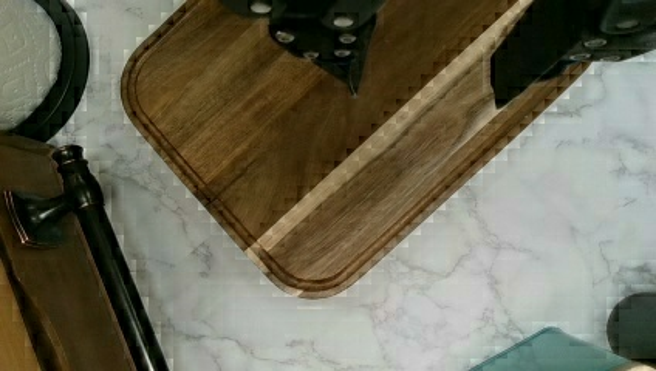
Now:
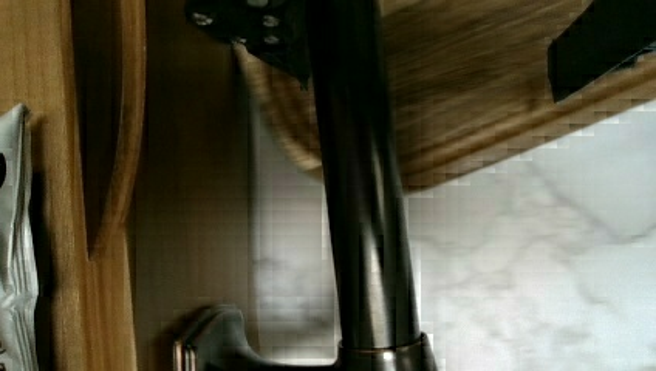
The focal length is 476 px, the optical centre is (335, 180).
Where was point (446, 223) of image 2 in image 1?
[367, 296]
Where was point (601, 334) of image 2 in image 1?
[449, 322]
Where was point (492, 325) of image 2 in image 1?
[402, 334]
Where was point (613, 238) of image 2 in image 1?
[439, 277]
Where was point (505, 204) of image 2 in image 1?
[389, 278]
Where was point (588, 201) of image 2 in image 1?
[423, 265]
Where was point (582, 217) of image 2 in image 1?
[423, 272]
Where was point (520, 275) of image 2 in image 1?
[406, 308]
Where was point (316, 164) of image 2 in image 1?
[300, 292]
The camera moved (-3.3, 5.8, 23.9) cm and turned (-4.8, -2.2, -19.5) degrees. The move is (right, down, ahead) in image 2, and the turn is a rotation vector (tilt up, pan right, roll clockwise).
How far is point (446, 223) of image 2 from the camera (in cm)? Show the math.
Match in image 1: (367, 296)
Lens distortion: small
Corrected for the turn = (367, 296) rotated by (4.8, 2.2, 19.5) degrees = (351, 262)
Disparity in x = 351 - 446 = -95 px
Pixels from centre = 351 - 335 = 16 px
Depth = (focal length * move right - pixels from centre * move ahead) / disparity = (476 * (-3.3) - 16 * 23.9) / (-95) = (-1570.8 - 382.4) / (-95) = -1953.2 / (-95) = 20.6 cm
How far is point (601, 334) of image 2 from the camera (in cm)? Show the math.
Match in image 1: (449, 322)
Lens distortion: small
Corrected for the turn = (449, 322) rotated by (4.8, 2.2, 19.5) degrees = (419, 313)
Disparity in x = 419 - 601 = -182 px
Pixels from centre = 419 - 335 = 84 px
Depth = (focal length * move right - pixels from centre * move ahead) / disparity = (476 * (-3.3) - 84 * 23.9) / (-182) = (-1570.8 - 2007.6) / (-182) = -3578.4 / (-182) = 19.7 cm
